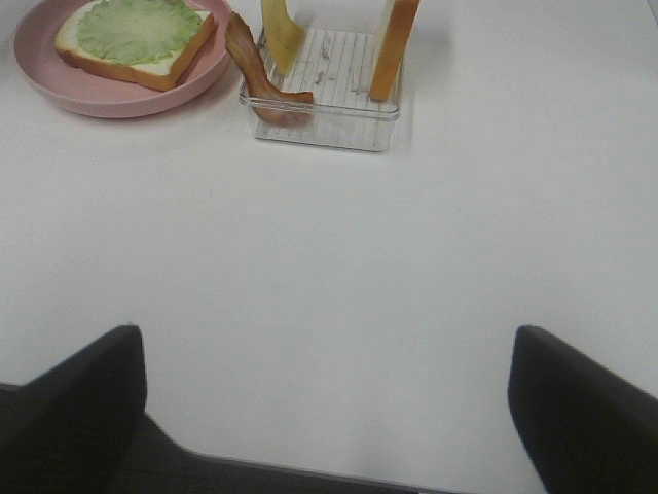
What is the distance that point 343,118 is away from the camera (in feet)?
1.365

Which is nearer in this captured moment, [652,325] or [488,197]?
[652,325]

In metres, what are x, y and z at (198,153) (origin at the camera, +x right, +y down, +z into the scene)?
(-0.110, -0.064, 0.436)

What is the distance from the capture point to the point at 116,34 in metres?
0.482

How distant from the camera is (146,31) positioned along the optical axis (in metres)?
0.487

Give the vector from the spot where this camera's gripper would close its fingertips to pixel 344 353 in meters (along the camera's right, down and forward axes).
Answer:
(0.010, 0.050, 0.215)

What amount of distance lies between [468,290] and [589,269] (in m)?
0.093

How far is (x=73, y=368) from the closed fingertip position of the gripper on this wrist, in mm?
54

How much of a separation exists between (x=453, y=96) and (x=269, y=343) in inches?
11.55

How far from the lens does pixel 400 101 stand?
17.75 inches

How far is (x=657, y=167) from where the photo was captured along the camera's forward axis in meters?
0.438

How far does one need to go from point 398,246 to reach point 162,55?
0.276 meters

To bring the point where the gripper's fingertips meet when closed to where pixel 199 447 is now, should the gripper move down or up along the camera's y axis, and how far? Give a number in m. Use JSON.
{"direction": "down", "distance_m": 0.095}

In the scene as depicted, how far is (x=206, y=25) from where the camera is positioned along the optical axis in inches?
19.96

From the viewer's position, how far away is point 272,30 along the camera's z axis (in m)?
0.470

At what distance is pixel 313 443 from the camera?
30.4 centimetres

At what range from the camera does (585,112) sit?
18.76 inches

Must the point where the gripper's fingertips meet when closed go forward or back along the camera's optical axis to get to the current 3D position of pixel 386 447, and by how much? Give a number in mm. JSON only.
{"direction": "forward", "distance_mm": 184}

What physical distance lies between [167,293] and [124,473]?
11.4cm

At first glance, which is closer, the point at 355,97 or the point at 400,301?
the point at 400,301

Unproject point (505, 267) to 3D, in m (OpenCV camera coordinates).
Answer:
(0.129, 0.028, 0.377)

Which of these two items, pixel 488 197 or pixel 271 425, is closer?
pixel 271 425

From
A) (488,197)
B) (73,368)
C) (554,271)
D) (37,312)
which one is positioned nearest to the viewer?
(73,368)

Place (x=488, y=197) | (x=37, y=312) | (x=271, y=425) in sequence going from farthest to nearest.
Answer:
(x=488, y=197) → (x=37, y=312) → (x=271, y=425)

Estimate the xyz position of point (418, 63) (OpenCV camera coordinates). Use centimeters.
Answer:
(8.9, -16.5, 51.4)

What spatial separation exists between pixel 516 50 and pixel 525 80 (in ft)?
0.151

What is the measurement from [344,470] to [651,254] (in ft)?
0.903
